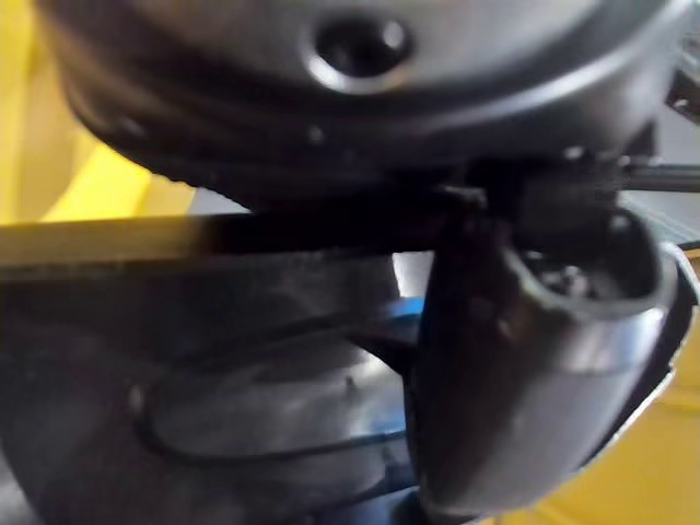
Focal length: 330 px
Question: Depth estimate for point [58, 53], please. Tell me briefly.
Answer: Point [58, 53] lies at roughly 5 cm from the camera.

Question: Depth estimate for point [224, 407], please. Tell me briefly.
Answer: Point [224, 407] lies at roughly 9 cm from the camera.

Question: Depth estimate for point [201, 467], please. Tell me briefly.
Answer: Point [201, 467] lies at roughly 9 cm from the camera.

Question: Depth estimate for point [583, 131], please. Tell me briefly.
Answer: Point [583, 131] lies at roughly 5 cm from the camera.

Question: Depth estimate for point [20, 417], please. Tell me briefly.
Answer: Point [20, 417] lies at roughly 8 cm from the camera.

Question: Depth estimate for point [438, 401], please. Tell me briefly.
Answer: Point [438, 401] lies at roughly 7 cm from the camera.

